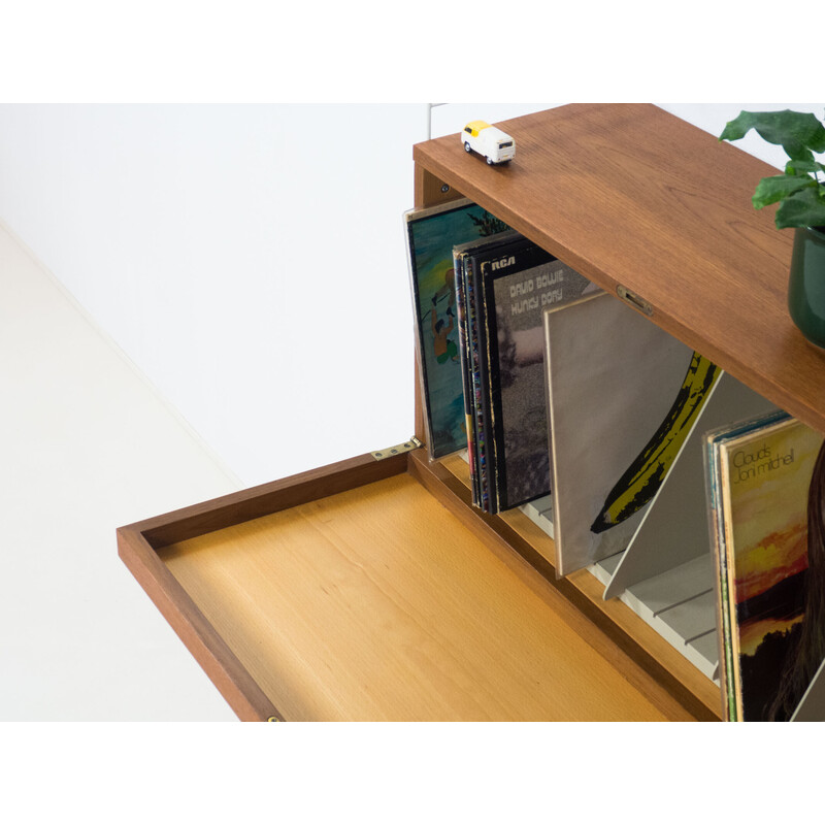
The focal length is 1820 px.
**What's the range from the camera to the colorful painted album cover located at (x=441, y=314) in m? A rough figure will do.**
2.1 m

